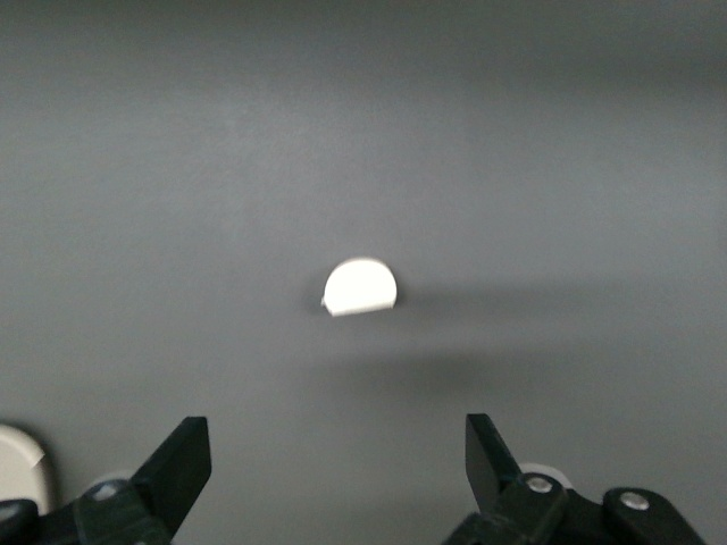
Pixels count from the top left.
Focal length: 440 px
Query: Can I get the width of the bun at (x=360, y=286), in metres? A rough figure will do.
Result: 0.06 metres
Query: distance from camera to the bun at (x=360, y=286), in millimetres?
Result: 382 millimetres
